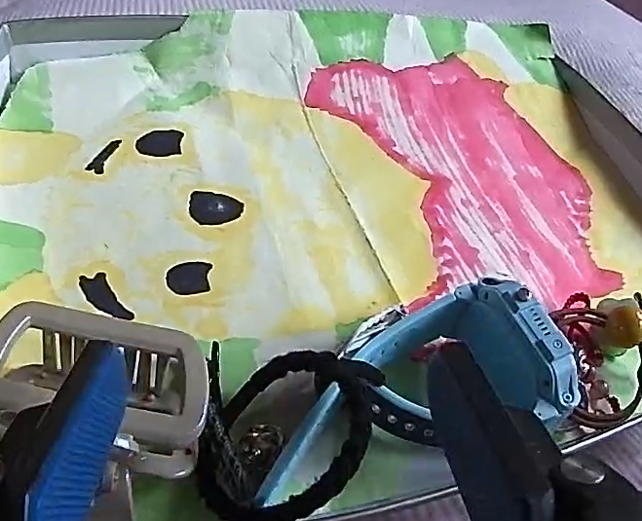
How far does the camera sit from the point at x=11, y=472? I'd say 74 mm.
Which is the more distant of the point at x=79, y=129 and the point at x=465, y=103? the point at x=465, y=103
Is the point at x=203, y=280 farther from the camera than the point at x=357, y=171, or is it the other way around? Looks like the point at x=357, y=171.
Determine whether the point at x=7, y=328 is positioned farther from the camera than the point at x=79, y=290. no
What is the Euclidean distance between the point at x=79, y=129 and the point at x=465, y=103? Straight line: 212 mm.
